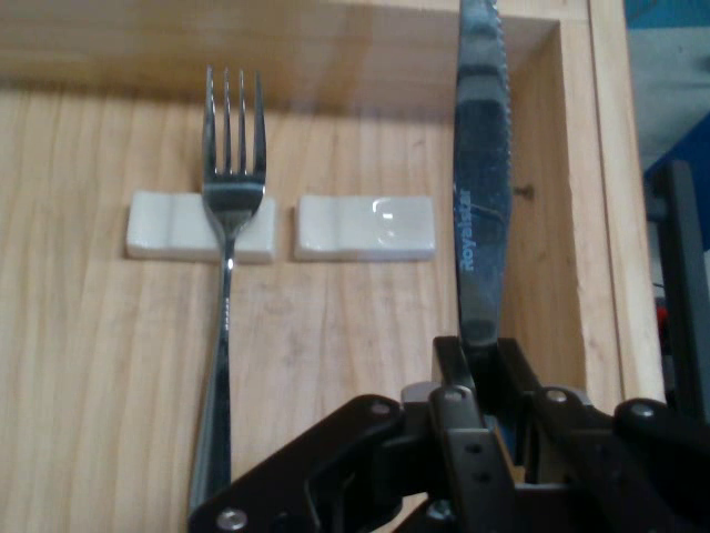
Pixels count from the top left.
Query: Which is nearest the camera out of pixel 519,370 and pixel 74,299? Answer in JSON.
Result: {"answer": "pixel 519,370"}
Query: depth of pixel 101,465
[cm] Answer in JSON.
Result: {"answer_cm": 32.5}
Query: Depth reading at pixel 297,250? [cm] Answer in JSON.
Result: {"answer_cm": 36.0}
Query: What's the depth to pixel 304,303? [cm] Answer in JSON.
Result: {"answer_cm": 36.1}
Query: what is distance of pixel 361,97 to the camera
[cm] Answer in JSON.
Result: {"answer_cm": 39.1}
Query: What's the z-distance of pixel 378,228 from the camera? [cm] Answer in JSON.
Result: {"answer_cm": 36.1}
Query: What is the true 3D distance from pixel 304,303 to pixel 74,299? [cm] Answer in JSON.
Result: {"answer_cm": 11.8}
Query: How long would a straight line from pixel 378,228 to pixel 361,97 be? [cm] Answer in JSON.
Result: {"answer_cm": 8.4}
